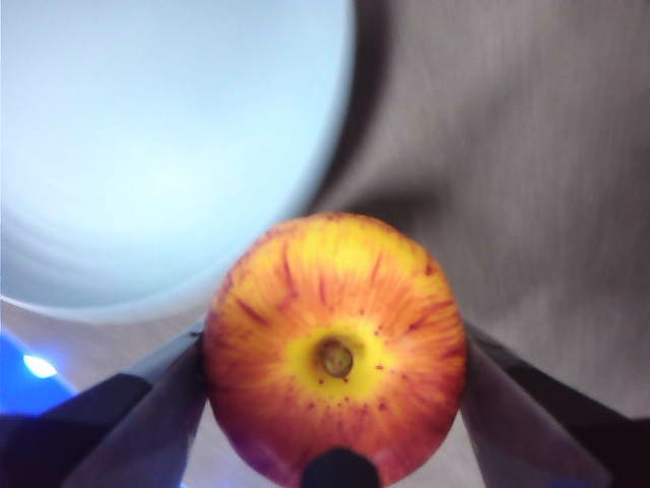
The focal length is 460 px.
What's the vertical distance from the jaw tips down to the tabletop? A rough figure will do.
roughly 50 mm
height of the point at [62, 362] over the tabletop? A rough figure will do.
roughly 0 mm
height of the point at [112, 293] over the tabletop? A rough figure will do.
roughly 18 mm
